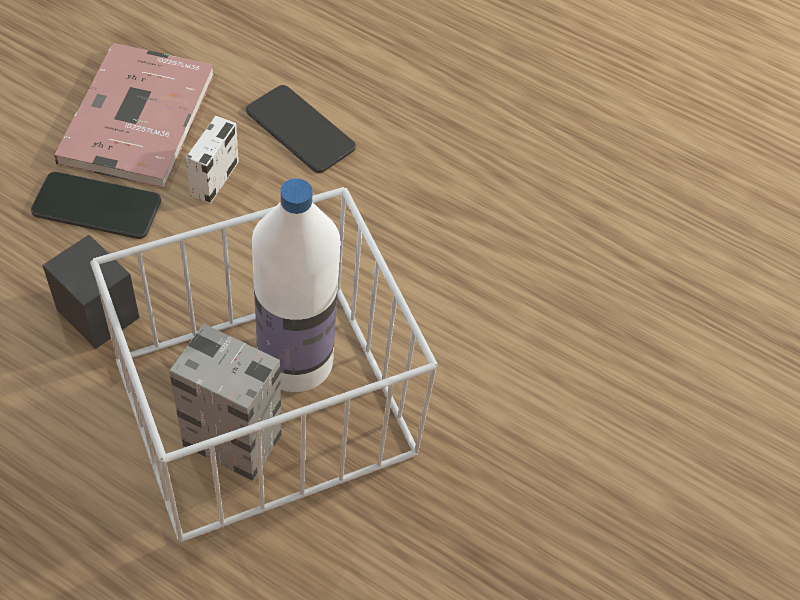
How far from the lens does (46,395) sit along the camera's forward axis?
48.99 inches

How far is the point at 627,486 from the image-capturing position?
124.1 centimetres

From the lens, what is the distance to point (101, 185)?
4.606 ft

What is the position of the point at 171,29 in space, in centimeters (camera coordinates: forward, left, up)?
(157.9, 32.5, 38.5)

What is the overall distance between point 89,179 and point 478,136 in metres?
0.517

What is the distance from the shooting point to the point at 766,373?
1.339 metres

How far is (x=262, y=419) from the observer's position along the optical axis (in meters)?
1.136

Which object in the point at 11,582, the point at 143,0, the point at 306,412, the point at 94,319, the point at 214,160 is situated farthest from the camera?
the point at 143,0

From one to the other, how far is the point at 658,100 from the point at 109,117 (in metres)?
0.761

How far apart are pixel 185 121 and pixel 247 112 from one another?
0.087 metres

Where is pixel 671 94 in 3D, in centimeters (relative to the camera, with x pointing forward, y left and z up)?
(158.8, -38.9, 29.4)

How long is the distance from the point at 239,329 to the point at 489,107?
0.495 m

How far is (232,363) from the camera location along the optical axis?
1.095 meters

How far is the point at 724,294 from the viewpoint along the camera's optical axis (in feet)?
4.590

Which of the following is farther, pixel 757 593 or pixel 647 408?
pixel 647 408

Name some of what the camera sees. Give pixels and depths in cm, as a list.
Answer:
- book [135,115]: 145.9 cm
- box [226,397]: 107.3 cm

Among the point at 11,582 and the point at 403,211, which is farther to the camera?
the point at 403,211

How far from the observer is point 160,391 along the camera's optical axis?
1259 mm
